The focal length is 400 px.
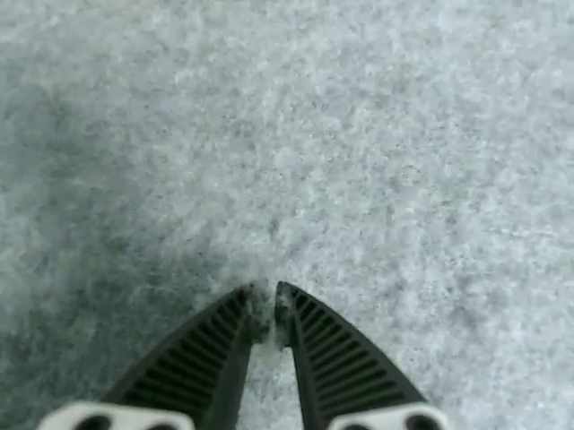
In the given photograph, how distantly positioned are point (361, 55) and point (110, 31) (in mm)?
111

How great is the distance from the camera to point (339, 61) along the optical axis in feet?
0.589

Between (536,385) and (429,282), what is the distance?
0.168 feet

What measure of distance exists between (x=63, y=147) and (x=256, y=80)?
3.27 inches

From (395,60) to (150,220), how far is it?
12.6 centimetres

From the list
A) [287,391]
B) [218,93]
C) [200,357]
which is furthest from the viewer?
[218,93]

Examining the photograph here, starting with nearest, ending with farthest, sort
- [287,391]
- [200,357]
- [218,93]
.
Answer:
1. [200,357]
2. [287,391]
3. [218,93]

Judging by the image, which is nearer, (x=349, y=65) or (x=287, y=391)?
(x=287, y=391)

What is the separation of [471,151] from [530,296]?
62mm

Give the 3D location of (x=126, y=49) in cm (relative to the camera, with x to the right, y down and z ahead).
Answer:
(-7.5, -7.2, 17.5)

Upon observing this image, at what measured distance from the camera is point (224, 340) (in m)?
0.103

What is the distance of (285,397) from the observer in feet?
0.462

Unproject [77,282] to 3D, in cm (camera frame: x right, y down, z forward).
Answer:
(-8.0, 2.4, 14.8)

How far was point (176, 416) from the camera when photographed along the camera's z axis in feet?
0.249

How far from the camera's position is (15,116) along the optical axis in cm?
16.4

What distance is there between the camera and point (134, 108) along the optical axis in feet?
0.551

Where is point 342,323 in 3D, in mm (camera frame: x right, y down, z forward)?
(11, 28, 106)

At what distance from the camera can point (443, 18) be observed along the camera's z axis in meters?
0.189

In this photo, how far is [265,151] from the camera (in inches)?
6.52

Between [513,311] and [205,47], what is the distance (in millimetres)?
165

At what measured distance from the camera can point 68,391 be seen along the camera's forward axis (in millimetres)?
138

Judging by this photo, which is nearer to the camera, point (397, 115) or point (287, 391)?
point (287, 391)

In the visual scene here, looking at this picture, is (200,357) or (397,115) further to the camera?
(397,115)
